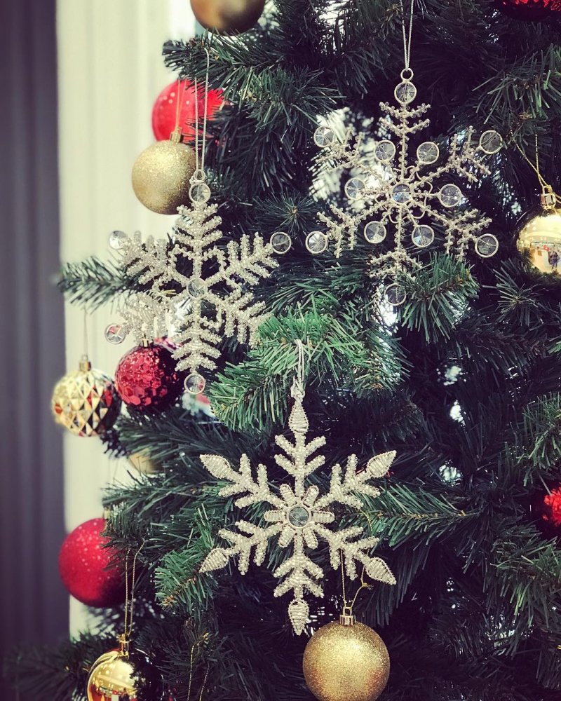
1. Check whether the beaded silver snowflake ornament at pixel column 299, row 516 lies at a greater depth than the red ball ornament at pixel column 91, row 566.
no
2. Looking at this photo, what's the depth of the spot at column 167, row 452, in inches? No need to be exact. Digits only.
29
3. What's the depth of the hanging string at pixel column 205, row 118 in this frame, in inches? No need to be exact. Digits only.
27
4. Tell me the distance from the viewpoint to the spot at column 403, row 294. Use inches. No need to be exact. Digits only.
25
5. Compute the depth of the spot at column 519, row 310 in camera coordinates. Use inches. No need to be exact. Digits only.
26
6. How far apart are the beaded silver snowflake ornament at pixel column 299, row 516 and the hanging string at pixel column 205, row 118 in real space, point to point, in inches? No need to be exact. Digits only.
10
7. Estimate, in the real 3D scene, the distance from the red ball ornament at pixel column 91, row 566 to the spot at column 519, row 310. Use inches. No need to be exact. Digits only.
14
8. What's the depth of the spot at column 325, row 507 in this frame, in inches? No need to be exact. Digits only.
25
